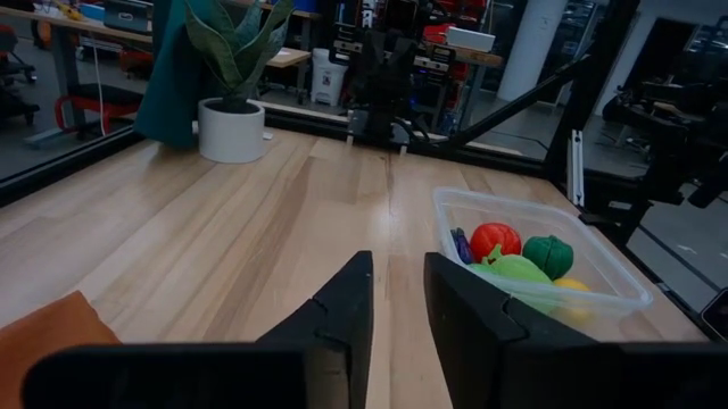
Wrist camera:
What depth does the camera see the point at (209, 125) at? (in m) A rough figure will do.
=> around 0.54m
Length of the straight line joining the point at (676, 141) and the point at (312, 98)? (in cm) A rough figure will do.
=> around 497cm
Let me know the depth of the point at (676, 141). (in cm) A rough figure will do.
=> around 71cm
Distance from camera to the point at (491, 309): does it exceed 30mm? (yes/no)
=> yes
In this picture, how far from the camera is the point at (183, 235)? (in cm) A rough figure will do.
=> around 38cm
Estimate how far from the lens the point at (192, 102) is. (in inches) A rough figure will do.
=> around 21in
